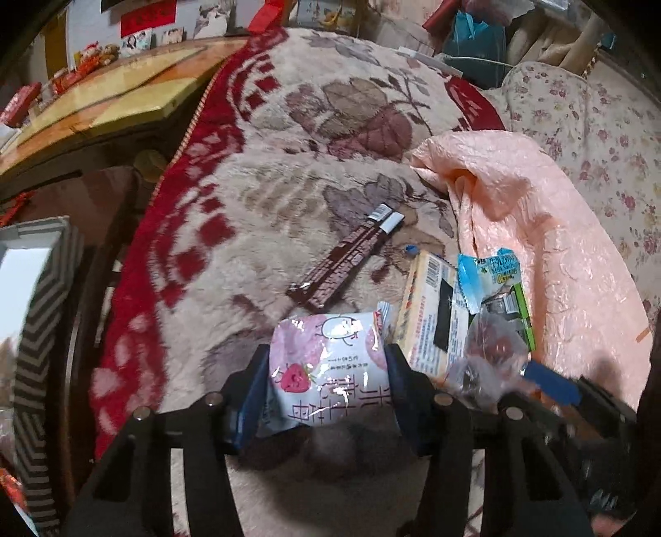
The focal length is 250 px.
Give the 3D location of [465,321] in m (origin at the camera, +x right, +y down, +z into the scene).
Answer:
(0.106, 0.028, 0.172)

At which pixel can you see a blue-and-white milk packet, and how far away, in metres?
(490, 276), 0.174 metres

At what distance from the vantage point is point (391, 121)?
279mm

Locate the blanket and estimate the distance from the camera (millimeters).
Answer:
(256, 215), 195 millimeters

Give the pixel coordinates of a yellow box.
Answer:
(426, 314)

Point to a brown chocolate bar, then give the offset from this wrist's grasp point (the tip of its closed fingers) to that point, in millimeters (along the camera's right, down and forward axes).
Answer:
[343, 256], offset (12, -55, 50)

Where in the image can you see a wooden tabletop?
(108,99)

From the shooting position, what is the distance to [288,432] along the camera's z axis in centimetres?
11.7

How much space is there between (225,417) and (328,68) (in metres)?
0.392

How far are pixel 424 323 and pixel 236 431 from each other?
0.130 metres

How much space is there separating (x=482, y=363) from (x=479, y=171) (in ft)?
0.597

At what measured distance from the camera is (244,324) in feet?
0.497

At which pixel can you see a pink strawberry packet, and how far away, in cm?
(326, 364), 10.4 cm

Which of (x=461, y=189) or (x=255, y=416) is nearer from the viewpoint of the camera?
(x=255, y=416)

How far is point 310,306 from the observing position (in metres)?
0.161

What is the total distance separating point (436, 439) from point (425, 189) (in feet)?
1.001

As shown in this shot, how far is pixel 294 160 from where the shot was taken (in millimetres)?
236

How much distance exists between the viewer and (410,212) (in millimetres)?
253

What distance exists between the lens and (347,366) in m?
0.103

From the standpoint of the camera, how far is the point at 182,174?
213 millimetres

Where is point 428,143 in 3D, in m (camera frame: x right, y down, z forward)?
(0.132, -0.185, 0.275)

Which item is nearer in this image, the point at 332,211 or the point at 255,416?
the point at 255,416
